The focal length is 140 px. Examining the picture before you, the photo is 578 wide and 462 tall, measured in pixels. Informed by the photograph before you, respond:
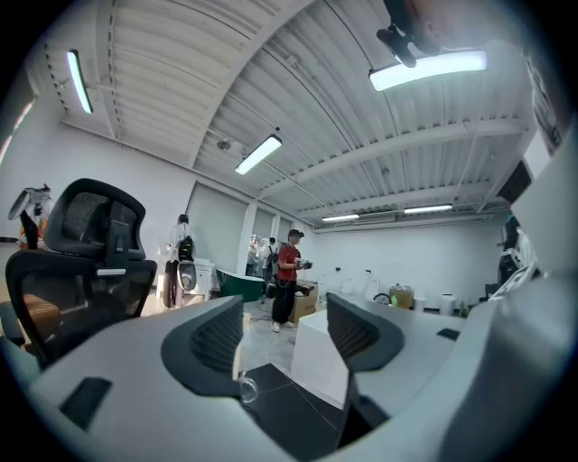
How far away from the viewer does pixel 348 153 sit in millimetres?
1922

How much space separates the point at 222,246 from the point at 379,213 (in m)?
4.32

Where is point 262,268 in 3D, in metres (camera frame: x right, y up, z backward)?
(-0.764, -1.164, -4.045)

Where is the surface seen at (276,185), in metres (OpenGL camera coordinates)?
(-0.256, 1.088, -3.195)

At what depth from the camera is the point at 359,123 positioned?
139.3 cm

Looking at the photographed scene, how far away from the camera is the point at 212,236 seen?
3.12 metres

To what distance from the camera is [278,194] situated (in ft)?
12.48

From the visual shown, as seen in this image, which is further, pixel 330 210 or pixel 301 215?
pixel 301 215

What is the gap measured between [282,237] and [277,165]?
2.62 meters

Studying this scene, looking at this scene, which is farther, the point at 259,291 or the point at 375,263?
the point at 375,263

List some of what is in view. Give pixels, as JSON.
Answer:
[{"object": "toothbrush", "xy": [237, 347]}, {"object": "cup", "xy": [246, 390]}]

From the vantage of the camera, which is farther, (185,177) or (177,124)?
(185,177)

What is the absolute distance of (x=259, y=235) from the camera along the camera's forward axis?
406.4 centimetres

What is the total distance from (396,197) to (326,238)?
3.11m

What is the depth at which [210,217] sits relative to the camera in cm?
311.2

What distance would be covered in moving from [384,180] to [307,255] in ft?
12.27

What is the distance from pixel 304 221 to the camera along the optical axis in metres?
5.22

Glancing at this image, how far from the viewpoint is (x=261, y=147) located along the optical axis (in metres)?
1.73
